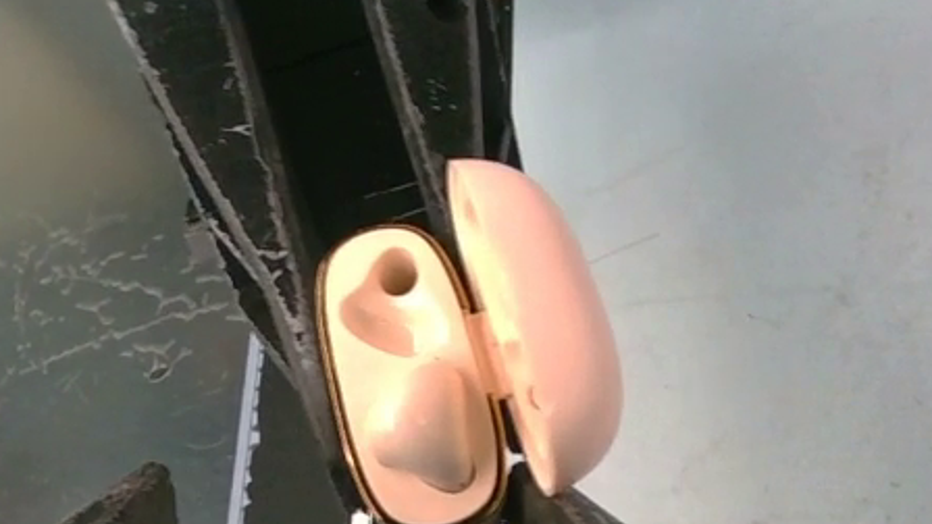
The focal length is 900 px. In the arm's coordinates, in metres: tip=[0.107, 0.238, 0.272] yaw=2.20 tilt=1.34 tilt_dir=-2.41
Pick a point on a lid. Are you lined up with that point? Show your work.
Lid: pixel (546, 342)
Going straight down, the gripper lands at: (338, 480)
Offset right in the image ≈ 0.041 m
Offset up in the image ≈ 0.006 m
Image right, in the arm's axes = (cos(yaw), sin(yaw)) = (cos(2.20), sin(2.20)) = (-0.589, 0.808)
Image up, in the arm's axes = (-sin(yaw), cos(yaw)) = (-0.808, -0.589)
Move = offset right × image right + offset up × image up = 0.041 × (-0.589, 0.808) + 0.006 × (-0.808, -0.589) = (-0.029, 0.030) m
Goal = tip + move = (0.107, 0.238) + (-0.029, 0.030) = (0.078, 0.268) m
Distance to move = √((-0.029)² + 0.030²) = 0.042 m
Lined up (within 0.02 m)? 0.042 ≥ 0.02, so no
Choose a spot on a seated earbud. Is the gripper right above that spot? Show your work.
Seated earbud: pixel (417, 423)
Going straight down, the gripper lands at: (338, 480)
Offset right in the image ≈ 0.021 m
Offset up in the image ≈ 0.000 m
Image right, in the arm's axes = (cos(yaw), sin(yaw)) = (cos(2.20), sin(2.20)) = (-0.589, 0.808)
Image up, in the arm's axes = (-sin(yaw), cos(yaw)) = (-0.808, -0.589)
Move = offset right × image right + offset up × image up = 0.021 × (-0.589, 0.808) + 0.000 × (-0.808, -0.589) = (-0.012, 0.017) m
Goal = tip + move = (0.107, 0.238) + (-0.012, 0.017) = (0.095, 0.255) m
Distance to move = √((-0.012)² + 0.017²) = 0.021 m
Lined up (within 0.02 m)? 0.021 ≥ 0.02, so no
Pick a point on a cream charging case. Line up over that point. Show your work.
Cream charging case: pixel (448, 360)
Going straight down, the gripper lands at: (338, 480)
Offset right in the image ≈ 0.026 m
Offset up in the image ≈ 0.010 m
Image right, in the arm's axes = (cos(yaw), sin(yaw)) = (cos(2.20), sin(2.20)) = (-0.589, 0.808)
Image up, in the arm's axes = (-sin(yaw), cos(yaw)) = (-0.808, -0.589)
Move = offset right × image right + offset up × image up = 0.026 × (-0.589, 0.808) + 0.010 × (-0.808, -0.589) = (-0.023, 0.015) m
Goal = tip + move = (0.107, 0.238) + (-0.023, 0.015) = (0.084, 0.253) m
Distance to move = √((-0.023)² + 0.015²) = 0.027 m
Lined up to begin with (within 0.02 m)? 0.027 ≥ 0.02, so no
